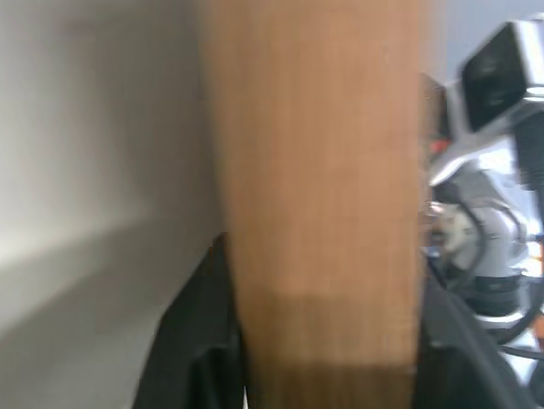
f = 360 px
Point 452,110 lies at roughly 0.20 metres from the camera.
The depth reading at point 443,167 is 0.22 metres.
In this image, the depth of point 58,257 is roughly 0.09 metres.
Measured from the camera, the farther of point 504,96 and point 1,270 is point 504,96.
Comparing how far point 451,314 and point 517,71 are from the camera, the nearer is point 451,314.
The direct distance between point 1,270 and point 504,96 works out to 0.19 metres.
